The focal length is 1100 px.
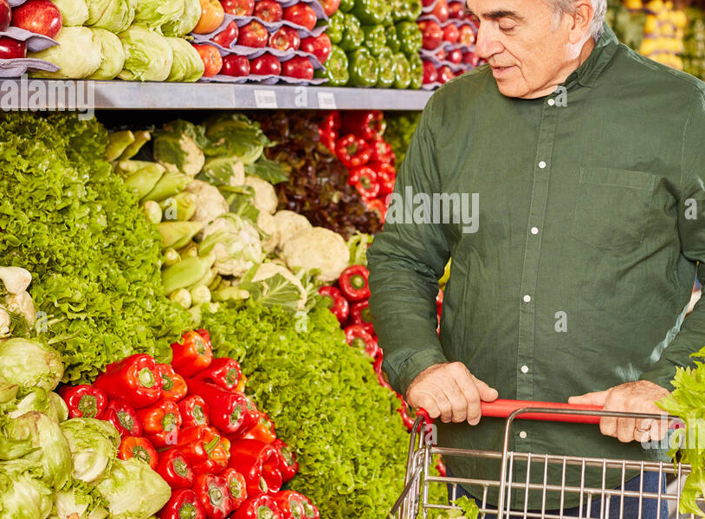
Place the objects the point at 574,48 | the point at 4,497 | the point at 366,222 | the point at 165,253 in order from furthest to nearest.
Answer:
the point at 366,222
the point at 165,253
the point at 574,48
the point at 4,497

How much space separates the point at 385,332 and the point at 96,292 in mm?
662

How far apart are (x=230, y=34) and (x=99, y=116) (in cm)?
64

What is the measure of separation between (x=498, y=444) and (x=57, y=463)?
956 mm

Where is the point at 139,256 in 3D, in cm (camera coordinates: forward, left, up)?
(269, 51, 1)

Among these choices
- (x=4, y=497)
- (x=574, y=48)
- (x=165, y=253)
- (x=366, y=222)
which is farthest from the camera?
(x=366, y=222)

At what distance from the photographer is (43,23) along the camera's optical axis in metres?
2.18

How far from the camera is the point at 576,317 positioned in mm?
2409

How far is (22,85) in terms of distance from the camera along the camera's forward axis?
215 centimetres

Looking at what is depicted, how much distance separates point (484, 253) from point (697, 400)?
2.76 ft

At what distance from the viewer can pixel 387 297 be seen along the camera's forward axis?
247 cm

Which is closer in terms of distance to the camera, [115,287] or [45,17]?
[45,17]

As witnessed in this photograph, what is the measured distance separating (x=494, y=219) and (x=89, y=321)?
3.10 feet

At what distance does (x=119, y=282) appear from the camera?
258cm

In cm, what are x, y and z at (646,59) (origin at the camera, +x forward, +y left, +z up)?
(254, -69, 47)

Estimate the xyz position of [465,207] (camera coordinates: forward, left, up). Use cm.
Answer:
(251, -26, 12)

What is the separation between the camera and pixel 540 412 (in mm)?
1996

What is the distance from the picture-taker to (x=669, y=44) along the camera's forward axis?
5436mm

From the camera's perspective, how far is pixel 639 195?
2.36 metres

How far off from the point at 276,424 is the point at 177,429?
1.36ft

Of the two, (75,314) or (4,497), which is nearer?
(4,497)

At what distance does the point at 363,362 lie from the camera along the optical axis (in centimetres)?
325
